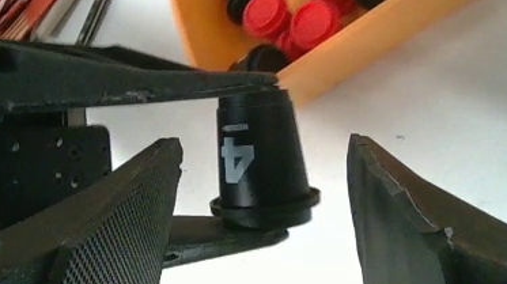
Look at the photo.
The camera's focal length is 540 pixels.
Which way to the basket @ (409,25) from the tool tip, left or right?
Right.

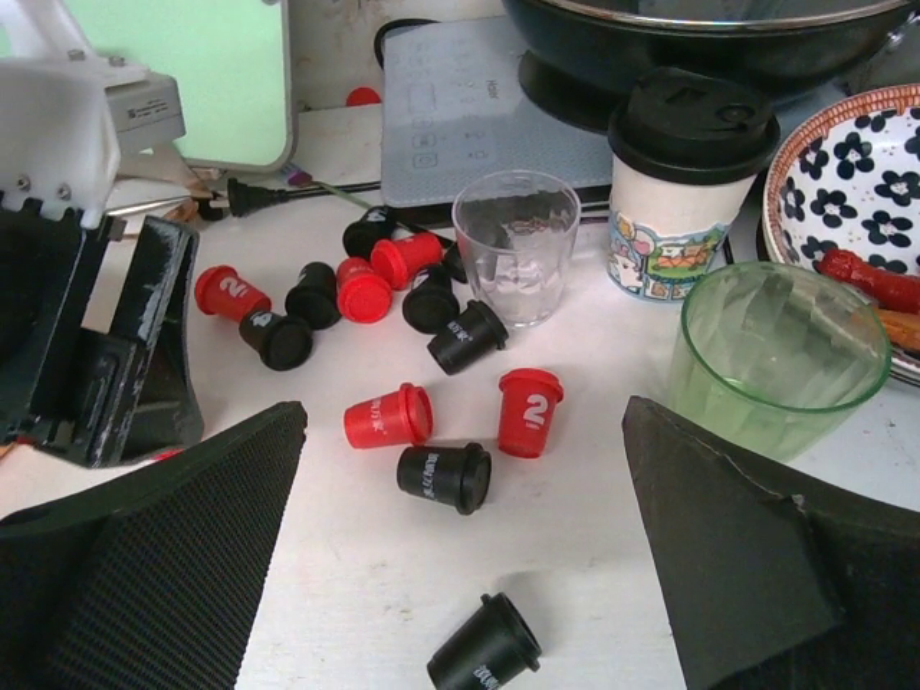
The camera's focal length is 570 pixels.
Which way to the green cup @ (776,345) from the tool tip, left or right?
Right.

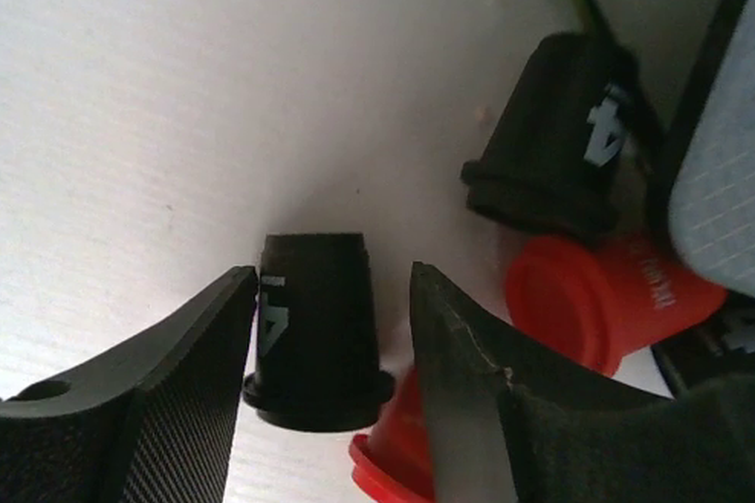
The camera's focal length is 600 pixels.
Which way to the red capsule @ (604,295) from the tool tip, left or right?
Right.

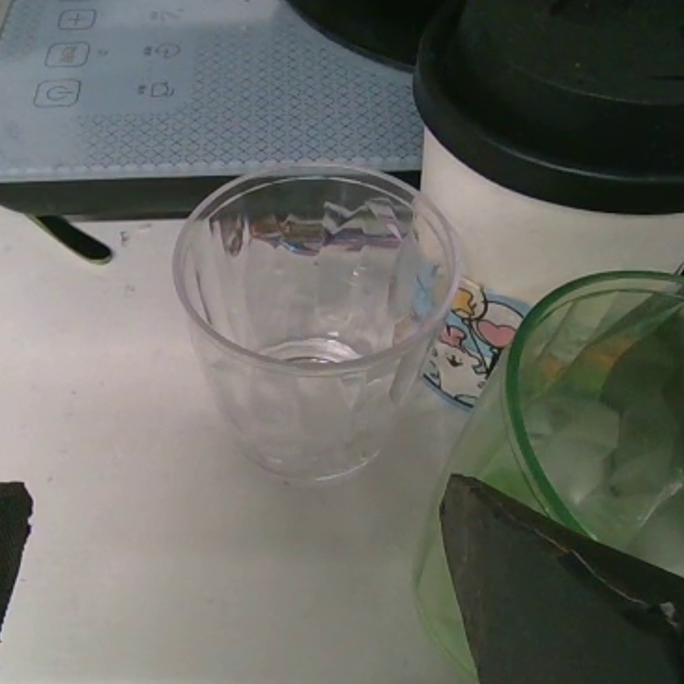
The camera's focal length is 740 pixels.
Which way to the lidded cup @ (606,128) from the tool tip, left or right?
Right.

